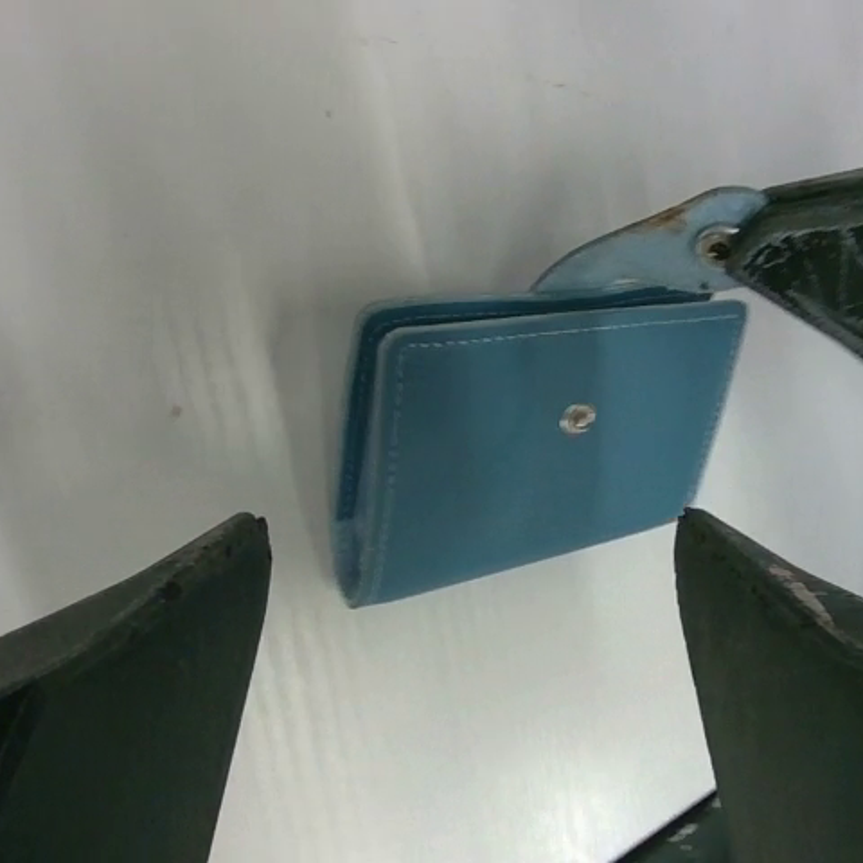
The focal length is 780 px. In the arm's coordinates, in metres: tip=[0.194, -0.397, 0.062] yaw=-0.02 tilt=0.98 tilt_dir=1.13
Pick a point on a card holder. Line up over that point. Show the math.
Card holder: pixel (542, 441)
Going straight down, the gripper lands at: (411, 517)
Offset right in the image ≈ 0.031 m
Offset up in the image ≈ 0.017 m
Image right, in the arm's axes = (cos(yaw), sin(yaw)) = (cos(-0.02), sin(-0.02)) = (1.000, -0.020)
Image up, in the arm's axes = (-sin(yaw), cos(yaw)) = (0.020, 1.000)
Move = offset right × image right + offset up × image up = 0.031 × (1.000, -0.020) + 0.017 × (0.020, 1.000) = (0.031, 0.016) m
New position = tip + move = (0.194, -0.397) + (0.031, 0.016) = (0.225, -0.381) m
Distance to move = √(0.031² + 0.016²) = 0.035 m
Already lined up (within 0.02 m)? 0.035 ≥ 0.02, so no
